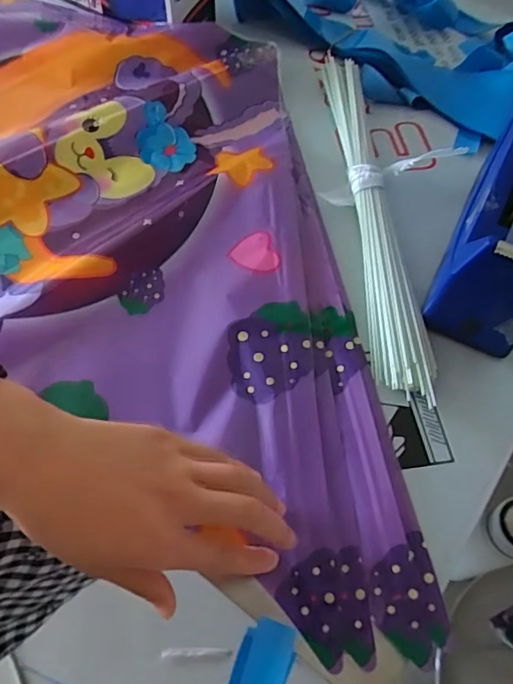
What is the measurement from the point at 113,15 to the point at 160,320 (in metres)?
0.389

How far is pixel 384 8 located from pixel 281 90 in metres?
0.222

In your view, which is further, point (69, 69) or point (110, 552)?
point (69, 69)

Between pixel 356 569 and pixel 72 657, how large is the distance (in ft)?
1.790

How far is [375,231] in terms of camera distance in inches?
17.92

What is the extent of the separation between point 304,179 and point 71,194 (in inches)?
8.22

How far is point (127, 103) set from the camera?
19.60 inches

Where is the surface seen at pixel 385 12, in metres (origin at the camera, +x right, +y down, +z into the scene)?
(0.159, -0.407, 0.653)

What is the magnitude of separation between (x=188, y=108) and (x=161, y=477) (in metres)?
0.383

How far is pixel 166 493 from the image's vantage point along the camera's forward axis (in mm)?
275

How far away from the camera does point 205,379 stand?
38.4 cm

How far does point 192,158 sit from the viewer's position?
0.500 m

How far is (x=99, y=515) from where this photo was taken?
0.846ft

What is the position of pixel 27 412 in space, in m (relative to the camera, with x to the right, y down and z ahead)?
(-0.114, 0.035, 0.262)

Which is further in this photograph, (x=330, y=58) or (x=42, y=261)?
(x=330, y=58)

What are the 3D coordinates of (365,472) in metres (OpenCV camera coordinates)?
(0.073, 0.087, 0.352)

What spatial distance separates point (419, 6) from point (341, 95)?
0.583 feet

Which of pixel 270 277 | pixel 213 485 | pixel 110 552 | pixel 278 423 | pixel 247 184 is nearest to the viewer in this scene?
pixel 110 552

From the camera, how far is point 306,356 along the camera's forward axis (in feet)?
1.275

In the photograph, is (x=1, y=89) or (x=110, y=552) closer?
(x=110, y=552)

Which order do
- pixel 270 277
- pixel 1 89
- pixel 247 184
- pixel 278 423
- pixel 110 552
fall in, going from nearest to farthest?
1. pixel 110 552
2. pixel 278 423
3. pixel 270 277
4. pixel 247 184
5. pixel 1 89

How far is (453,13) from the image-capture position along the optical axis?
62.9cm

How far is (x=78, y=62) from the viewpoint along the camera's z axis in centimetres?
54.1
